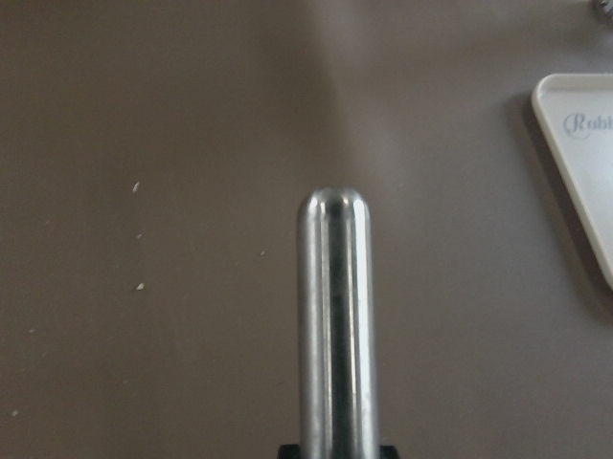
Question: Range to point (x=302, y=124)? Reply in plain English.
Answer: Point (x=302, y=124) appears at a camera distance of 13.4 inches.

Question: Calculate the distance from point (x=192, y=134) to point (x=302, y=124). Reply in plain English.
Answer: Point (x=192, y=134) and point (x=302, y=124) sit about 3.2 inches from each other.

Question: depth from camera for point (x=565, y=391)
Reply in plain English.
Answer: Seen from the camera, point (x=565, y=391) lies at a depth of 11.8 inches.

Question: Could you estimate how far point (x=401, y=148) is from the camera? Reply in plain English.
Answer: Along the camera's viewing axis, point (x=401, y=148) is 13.8 inches out.

